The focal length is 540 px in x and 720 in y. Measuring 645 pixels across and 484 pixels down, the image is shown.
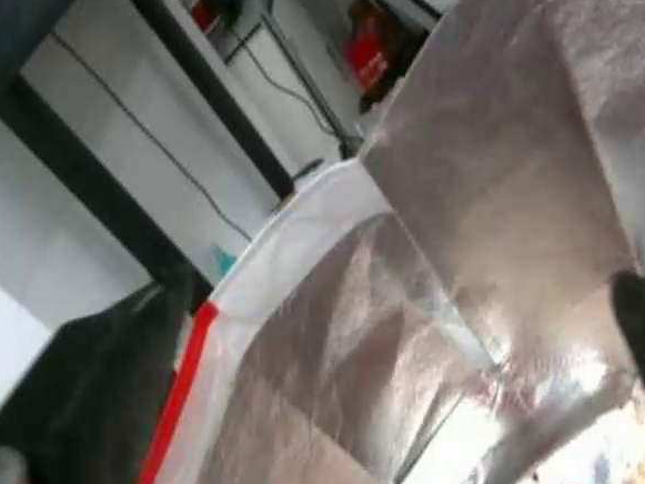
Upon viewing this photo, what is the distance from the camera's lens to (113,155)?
1.05m

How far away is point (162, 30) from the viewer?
1.27 m

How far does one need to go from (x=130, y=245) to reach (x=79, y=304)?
102 millimetres

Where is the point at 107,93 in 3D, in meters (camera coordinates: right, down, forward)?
(-0.420, -0.216, 1.099)

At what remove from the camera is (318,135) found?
1.98 m

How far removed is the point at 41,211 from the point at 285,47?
1.21m

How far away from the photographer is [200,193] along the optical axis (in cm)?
123.7

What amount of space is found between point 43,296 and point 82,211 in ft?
0.53

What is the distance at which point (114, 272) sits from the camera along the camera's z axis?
3.099 ft

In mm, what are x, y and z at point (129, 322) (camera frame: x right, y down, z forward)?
(-36, 11, 102)

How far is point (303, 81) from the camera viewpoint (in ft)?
6.46

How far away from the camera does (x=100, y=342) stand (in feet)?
0.31

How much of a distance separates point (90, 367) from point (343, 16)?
9.738 feet

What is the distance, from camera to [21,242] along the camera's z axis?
80.8 cm

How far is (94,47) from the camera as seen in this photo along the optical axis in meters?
1.13

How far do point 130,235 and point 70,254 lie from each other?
3.85 inches

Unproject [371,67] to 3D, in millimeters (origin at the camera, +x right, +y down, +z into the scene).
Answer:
(256, -666, 2797)
